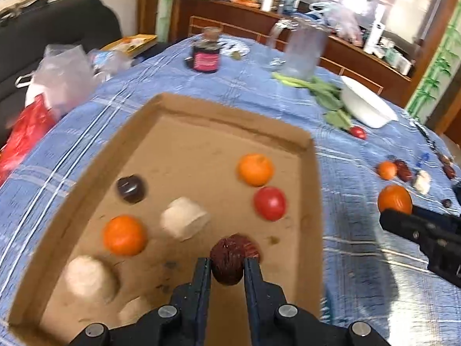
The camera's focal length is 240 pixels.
In the picture, if the tomato @ 268,200 slid a little to the right, would the sideways gap between the tomato @ 268,200 and the dark round fruit @ 131,187 widen?
Yes

Pushing the dark round fruit @ 131,187 away from the tomato @ 268,200: left or right, camera view?
Left

